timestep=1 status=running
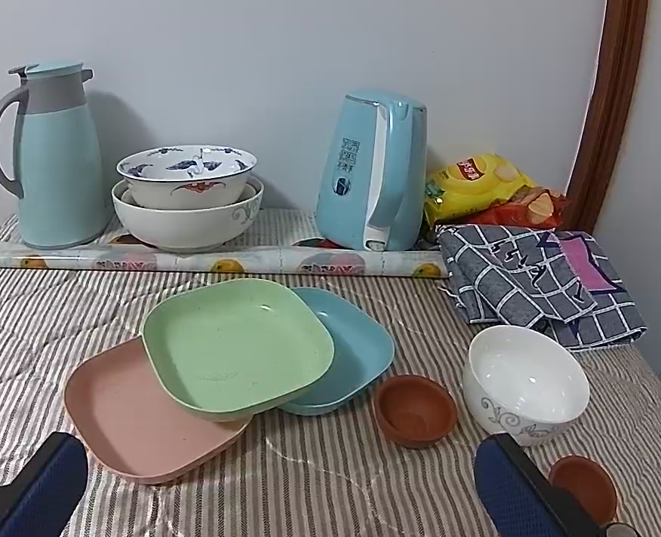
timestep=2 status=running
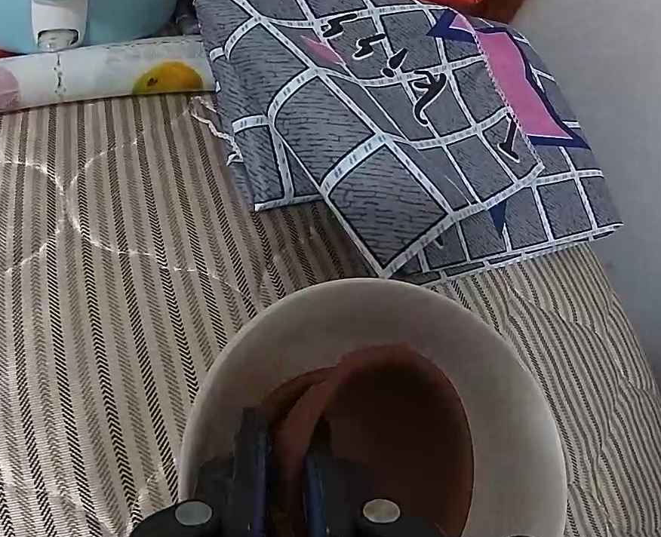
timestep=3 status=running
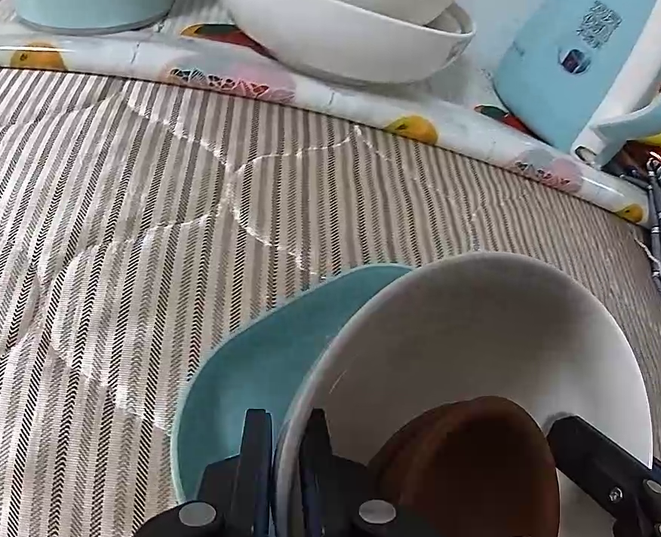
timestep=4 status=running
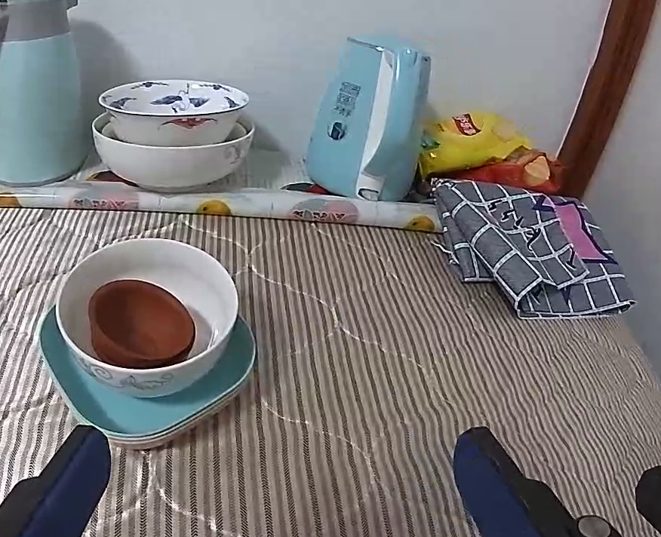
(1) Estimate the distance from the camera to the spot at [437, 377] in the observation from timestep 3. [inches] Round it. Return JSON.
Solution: {"answer_in": 5}
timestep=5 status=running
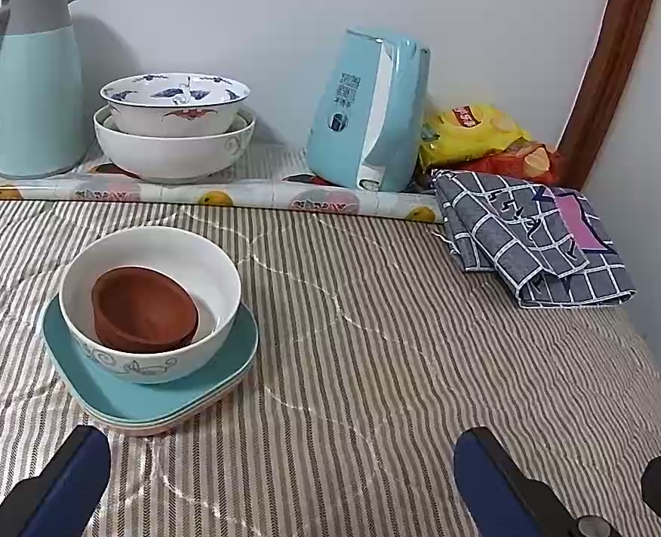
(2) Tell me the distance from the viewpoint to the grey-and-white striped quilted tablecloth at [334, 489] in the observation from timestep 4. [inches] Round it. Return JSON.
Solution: {"answer_in": 11}
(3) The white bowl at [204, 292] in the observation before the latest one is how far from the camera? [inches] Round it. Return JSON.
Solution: {"answer_in": 13}
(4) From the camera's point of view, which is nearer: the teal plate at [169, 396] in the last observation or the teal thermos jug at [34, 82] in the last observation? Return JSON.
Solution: {"answer": "teal plate"}
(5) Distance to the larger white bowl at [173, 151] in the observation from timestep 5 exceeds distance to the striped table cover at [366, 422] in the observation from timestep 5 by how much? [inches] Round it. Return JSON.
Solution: {"answer_in": 5}
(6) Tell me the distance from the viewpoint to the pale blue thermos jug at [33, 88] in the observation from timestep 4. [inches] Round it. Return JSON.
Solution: {"answer_in": 17}
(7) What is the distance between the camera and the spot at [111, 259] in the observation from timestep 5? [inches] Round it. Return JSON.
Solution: {"answer_in": 12}
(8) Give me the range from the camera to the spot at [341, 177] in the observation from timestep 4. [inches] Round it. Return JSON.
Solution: {"answer_in": 23}
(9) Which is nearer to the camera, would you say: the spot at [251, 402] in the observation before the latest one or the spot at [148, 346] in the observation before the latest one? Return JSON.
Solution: {"answer": "spot at [148, 346] in the observation before the latest one"}
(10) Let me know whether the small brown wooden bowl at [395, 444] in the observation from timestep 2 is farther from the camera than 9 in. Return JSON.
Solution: {"answer": false}
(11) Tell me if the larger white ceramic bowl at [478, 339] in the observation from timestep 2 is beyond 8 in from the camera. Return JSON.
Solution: {"answer": false}
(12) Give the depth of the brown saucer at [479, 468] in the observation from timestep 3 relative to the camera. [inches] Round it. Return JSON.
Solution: {"answer_in": 5}
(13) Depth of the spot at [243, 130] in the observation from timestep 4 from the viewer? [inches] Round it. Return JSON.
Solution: {"answer_in": 22}
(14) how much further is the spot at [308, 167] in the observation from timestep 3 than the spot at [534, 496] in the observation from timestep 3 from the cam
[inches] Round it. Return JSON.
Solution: {"answer_in": 6}
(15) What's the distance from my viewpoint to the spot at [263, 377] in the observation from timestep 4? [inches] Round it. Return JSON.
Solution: {"answer_in": 14}
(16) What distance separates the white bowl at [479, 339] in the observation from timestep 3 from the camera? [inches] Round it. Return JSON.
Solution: {"answer_in": 6}
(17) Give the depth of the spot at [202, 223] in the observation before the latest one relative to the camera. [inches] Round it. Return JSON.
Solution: {"answer_in": 19}
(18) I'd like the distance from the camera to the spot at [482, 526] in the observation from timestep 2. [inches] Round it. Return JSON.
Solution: {"answer_in": 5}
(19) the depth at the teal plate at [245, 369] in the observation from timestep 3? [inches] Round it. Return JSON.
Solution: {"answer_in": 6}
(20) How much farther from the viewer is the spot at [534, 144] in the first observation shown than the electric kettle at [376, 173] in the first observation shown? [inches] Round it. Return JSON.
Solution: {"answer_in": 8}
